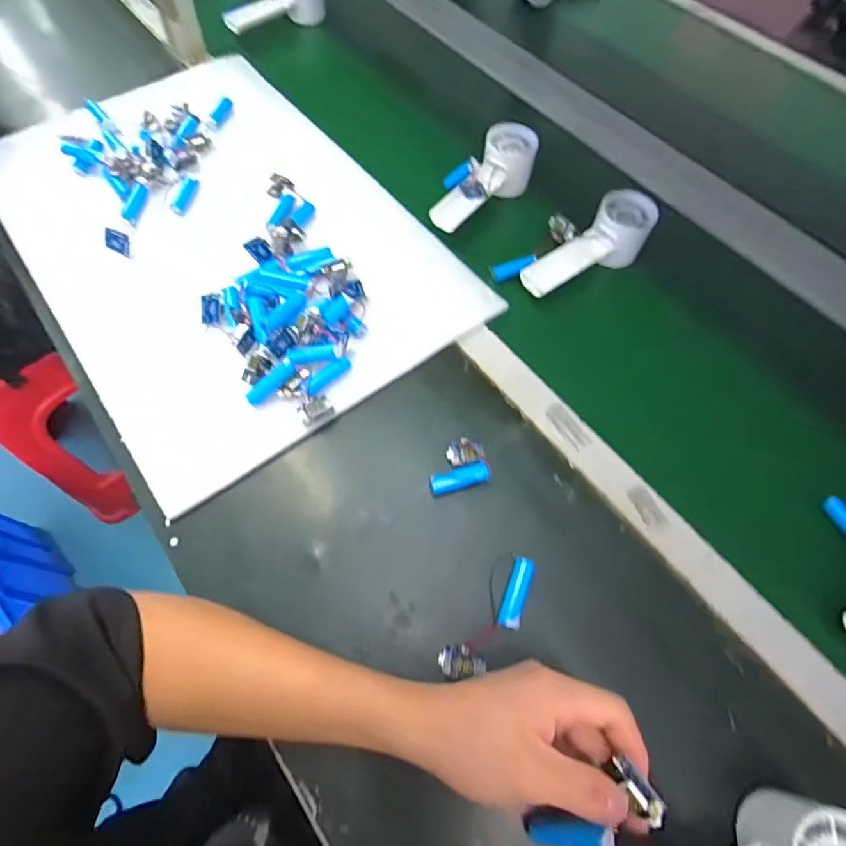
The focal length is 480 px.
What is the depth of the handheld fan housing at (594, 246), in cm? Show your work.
Edges: (536, 298), (648, 196)
Actual size: about 15.4 cm
Apparent size = sqrt((648 - 536)^2 + (298 - 196)^2) = 151 px
Distance = focal length * actual size / apparent size = 480 * 15.4 / 151 = 49.0 cm
